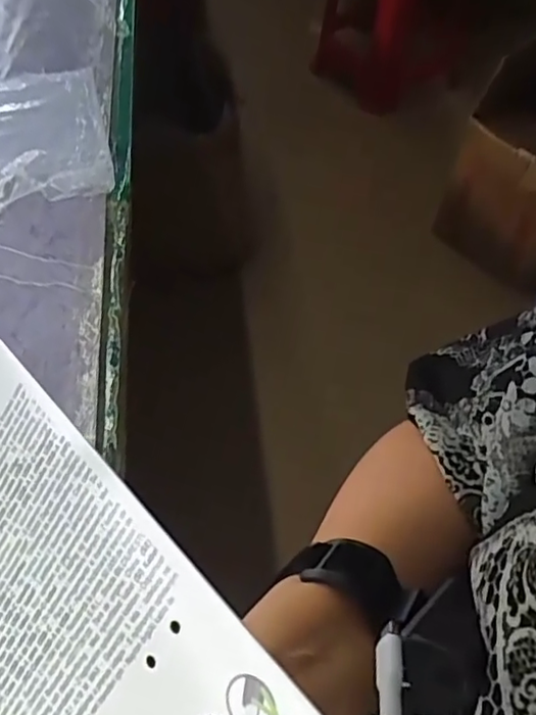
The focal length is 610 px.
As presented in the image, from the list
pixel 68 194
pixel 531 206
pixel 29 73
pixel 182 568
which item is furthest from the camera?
pixel 531 206

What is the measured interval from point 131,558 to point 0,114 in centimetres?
65.3

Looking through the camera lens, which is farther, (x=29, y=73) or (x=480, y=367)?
(x=29, y=73)

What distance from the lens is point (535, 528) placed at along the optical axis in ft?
0.812

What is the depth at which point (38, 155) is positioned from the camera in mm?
604

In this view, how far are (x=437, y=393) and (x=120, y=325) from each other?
248 millimetres

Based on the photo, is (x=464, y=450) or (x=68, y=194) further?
(x=68, y=194)

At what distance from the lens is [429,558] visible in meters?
0.317

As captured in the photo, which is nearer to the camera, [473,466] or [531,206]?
[473,466]

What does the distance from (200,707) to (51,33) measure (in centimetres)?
86.4

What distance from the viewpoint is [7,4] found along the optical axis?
2.770 ft

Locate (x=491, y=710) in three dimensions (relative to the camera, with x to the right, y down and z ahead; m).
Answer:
(0.082, 0.130, 0.235)

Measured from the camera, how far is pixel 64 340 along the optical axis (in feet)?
1.536

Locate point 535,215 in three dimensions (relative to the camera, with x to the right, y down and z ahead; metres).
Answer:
(0.582, -0.312, 1.368)

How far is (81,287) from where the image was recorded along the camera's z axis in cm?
50.3

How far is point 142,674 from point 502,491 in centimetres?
23.4

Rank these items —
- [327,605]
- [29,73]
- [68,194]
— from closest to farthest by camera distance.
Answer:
1. [327,605]
2. [68,194]
3. [29,73]

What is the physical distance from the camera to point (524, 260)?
4.736 ft

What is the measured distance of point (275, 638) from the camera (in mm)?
266

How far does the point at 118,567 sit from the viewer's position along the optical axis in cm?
14.6

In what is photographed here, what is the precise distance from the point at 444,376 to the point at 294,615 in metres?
0.185

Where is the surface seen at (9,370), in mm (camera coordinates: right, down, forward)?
(-73, 4, 170)

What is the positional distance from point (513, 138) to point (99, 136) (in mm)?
1137
